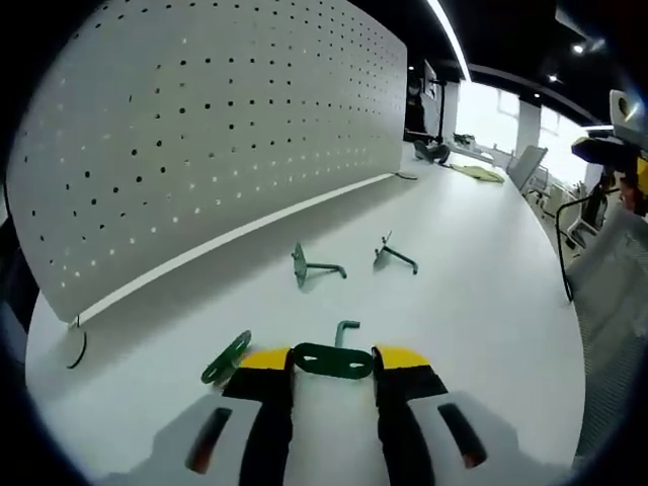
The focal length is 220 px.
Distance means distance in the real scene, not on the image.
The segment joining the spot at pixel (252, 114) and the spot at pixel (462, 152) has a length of 130.9 in.
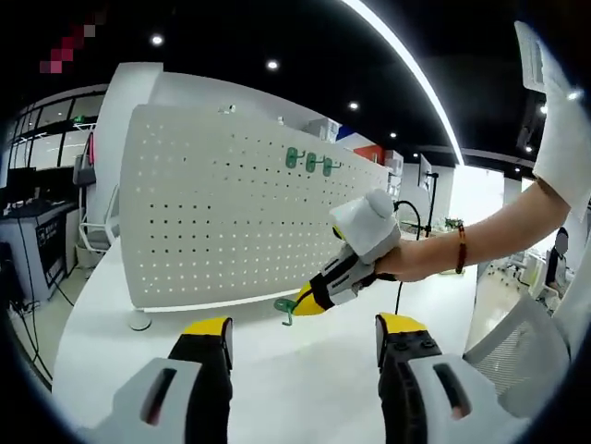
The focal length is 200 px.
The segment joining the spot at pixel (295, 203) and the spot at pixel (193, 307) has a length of 12.2 in.
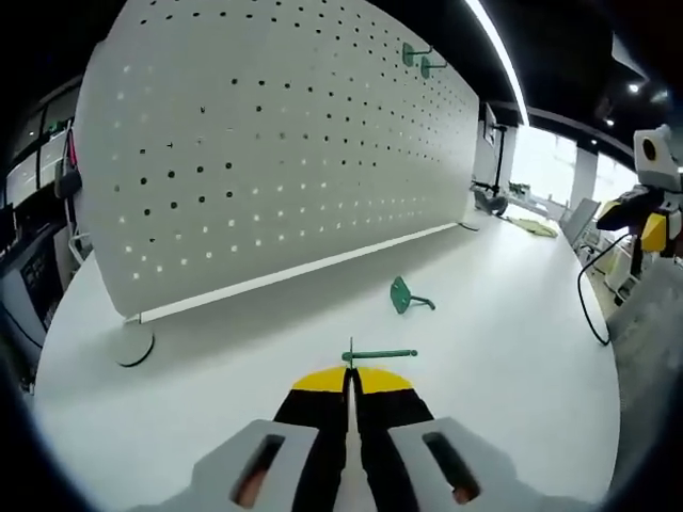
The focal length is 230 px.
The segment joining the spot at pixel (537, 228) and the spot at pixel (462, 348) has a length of 33.8 in.
